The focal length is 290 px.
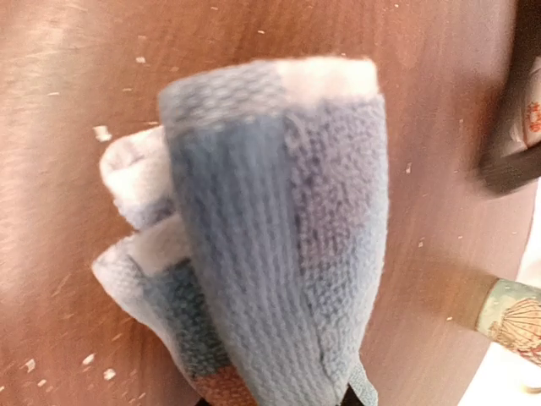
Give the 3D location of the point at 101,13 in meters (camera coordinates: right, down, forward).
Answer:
(-0.051, -0.055, 0.061)

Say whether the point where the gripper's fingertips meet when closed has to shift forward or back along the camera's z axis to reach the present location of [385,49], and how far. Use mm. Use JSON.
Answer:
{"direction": "forward", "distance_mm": 21}

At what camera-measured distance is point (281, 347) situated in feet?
0.169

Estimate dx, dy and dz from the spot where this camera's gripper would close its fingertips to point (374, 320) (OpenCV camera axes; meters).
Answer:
(0.053, 0.011, 0.049)

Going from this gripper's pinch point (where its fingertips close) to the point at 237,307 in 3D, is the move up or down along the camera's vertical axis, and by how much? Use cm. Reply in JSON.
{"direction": "up", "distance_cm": 3.5}

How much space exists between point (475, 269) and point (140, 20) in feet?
0.934

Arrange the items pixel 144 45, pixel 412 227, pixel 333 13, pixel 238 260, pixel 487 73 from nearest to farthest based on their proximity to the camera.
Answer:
pixel 238 260 → pixel 144 45 → pixel 333 13 → pixel 412 227 → pixel 487 73

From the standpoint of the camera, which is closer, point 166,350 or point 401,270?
point 166,350

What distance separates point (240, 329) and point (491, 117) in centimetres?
24.9

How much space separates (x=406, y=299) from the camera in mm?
153

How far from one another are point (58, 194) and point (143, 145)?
2.9 centimetres

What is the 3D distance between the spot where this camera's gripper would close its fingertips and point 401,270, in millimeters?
87

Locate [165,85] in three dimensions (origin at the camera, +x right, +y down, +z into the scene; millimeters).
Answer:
(-32, -34, 75)

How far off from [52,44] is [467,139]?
0.735ft

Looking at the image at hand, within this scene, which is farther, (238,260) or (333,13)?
(333,13)

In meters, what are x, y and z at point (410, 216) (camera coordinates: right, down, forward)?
(0.071, 0.008, 0.139)

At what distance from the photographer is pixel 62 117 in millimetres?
62

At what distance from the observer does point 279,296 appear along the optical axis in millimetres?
50

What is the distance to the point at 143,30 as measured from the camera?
68mm

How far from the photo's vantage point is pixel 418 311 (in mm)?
165

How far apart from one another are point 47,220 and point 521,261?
54.5 centimetres

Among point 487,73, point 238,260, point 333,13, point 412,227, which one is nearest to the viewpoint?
point 238,260

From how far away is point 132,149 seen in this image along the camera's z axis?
0.071m

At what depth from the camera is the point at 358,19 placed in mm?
104

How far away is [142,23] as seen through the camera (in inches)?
2.65

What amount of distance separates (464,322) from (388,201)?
206 millimetres
